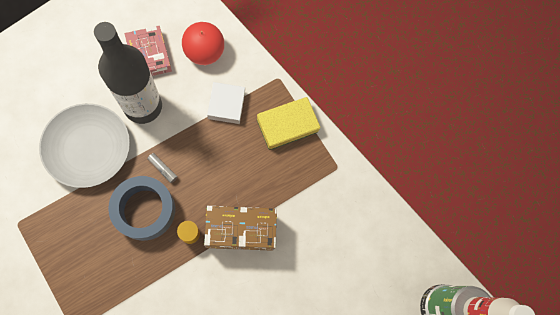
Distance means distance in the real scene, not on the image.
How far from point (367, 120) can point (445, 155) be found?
297 millimetres

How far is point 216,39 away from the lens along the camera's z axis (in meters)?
0.97

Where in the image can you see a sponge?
(288, 123)

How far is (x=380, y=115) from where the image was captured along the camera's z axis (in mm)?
1788

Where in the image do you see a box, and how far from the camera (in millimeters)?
(150, 48), 997 millimeters

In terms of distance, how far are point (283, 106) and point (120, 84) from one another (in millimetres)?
319

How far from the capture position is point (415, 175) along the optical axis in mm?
1744

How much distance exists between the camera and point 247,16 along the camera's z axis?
183.7 cm

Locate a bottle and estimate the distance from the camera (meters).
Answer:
[127,76], 0.793 meters

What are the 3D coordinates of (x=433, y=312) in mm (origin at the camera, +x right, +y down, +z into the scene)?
(269, 272, 887)

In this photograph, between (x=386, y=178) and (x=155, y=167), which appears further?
(x=386, y=178)

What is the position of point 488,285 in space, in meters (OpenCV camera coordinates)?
(0.688, 0.424, 1.673)

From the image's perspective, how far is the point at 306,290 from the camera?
0.94m

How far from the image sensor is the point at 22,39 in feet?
3.31

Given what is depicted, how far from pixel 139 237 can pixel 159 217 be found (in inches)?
1.89

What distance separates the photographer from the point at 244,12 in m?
1.84

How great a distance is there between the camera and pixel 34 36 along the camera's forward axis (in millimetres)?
1013

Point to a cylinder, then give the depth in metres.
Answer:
[188, 232], 0.890 metres

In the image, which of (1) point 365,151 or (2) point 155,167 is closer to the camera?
(2) point 155,167

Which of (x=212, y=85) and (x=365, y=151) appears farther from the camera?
(x=365, y=151)

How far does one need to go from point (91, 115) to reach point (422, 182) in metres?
1.16
